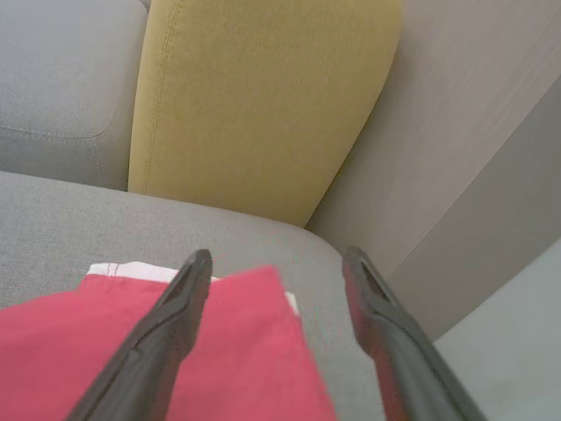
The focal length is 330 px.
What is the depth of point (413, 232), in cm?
39.1
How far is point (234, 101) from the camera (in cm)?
39.1
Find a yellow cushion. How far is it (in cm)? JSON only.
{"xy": [269, 45], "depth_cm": 35.9}
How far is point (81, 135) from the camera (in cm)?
47.9
